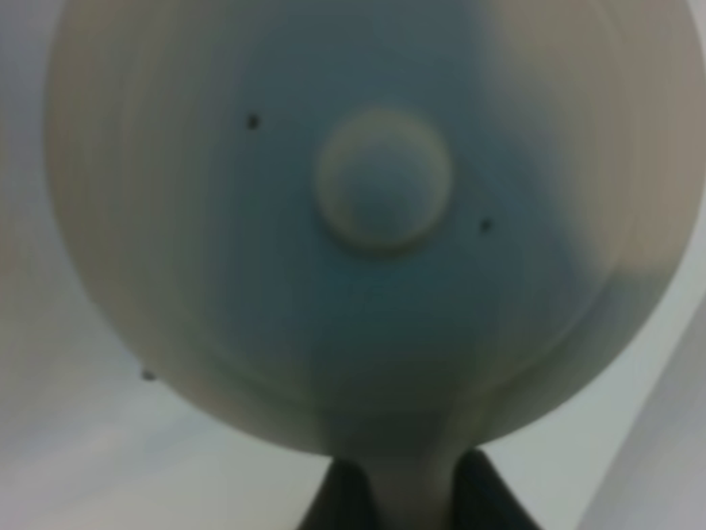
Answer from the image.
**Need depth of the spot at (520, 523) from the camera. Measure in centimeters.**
9.2

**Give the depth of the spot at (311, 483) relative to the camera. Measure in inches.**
11.0

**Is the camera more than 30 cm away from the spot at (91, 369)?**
No.

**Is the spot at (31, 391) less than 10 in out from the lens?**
Yes.

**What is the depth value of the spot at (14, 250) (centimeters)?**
16.5

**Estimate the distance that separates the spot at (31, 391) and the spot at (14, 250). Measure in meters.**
0.039

